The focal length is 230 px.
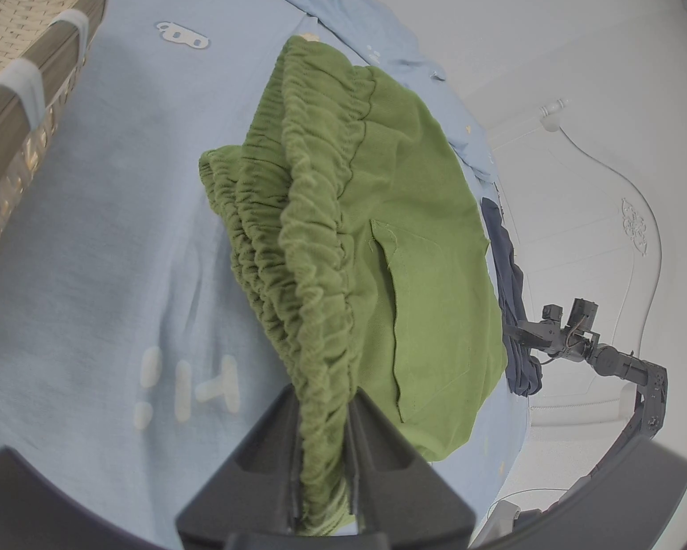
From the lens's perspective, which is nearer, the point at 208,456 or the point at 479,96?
the point at 208,456

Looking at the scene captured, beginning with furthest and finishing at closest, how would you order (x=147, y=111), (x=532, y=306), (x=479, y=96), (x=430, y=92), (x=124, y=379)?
(x=479, y=96)
(x=532, y=306)
(x=430, y=92)
(x=147, y=111)
(x=124, y=379)

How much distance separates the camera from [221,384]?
0.09 metres

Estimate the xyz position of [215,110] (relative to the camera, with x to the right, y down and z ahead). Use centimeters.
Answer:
(-8.1, -10.6, 11.4)

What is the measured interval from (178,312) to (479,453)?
0.46 meters

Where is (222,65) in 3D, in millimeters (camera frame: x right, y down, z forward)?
(-91, -163, 123)

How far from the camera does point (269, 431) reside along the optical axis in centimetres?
6.1

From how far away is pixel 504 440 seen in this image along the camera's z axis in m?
0.41

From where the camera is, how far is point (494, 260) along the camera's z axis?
542 mm

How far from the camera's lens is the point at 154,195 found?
0.08 m

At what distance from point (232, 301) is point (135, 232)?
0.06 meters

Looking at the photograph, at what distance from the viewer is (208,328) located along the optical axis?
0.09m

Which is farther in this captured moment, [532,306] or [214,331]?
[532,306]

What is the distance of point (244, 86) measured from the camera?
0.13m

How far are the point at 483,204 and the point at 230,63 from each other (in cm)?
66.4

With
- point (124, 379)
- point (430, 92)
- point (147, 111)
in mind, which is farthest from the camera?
point (430, 92)

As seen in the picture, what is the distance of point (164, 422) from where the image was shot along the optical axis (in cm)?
7.0

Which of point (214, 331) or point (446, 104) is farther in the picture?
point (446, 104)

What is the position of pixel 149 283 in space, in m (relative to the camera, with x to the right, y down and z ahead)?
(-0.082, 0.004, 0.078)

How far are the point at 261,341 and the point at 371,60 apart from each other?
49.4cm

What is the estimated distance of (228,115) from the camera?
0.12m

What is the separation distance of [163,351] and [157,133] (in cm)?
11.3

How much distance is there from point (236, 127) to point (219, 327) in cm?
12.5
